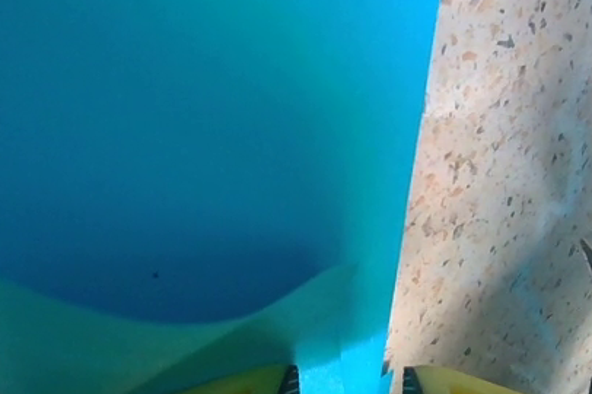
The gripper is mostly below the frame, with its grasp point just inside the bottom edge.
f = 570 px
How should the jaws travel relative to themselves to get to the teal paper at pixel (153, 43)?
left: 22 mm, up: 58 mm, back: 6 mm
